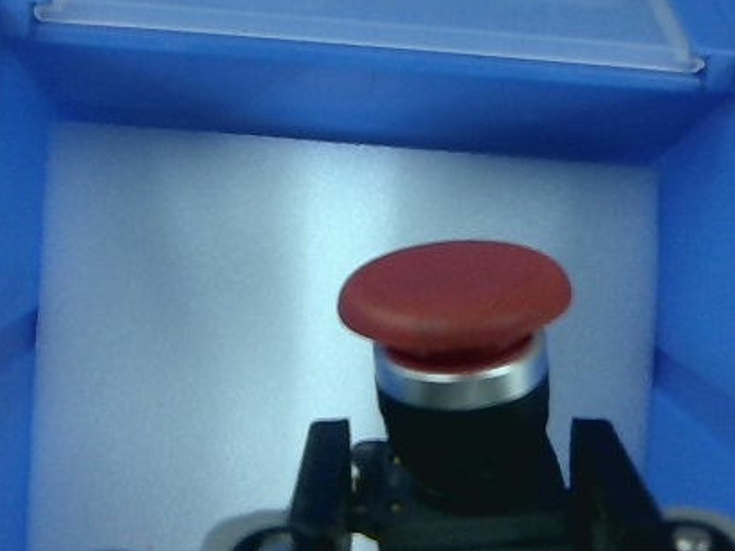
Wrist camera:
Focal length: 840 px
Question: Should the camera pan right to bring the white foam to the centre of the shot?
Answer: no

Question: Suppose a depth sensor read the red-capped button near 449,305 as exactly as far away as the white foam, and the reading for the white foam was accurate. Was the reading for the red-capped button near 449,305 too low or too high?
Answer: too high

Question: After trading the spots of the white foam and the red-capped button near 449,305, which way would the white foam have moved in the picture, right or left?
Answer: right

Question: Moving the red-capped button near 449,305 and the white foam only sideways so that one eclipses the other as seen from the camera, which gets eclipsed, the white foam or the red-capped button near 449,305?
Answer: the white foam

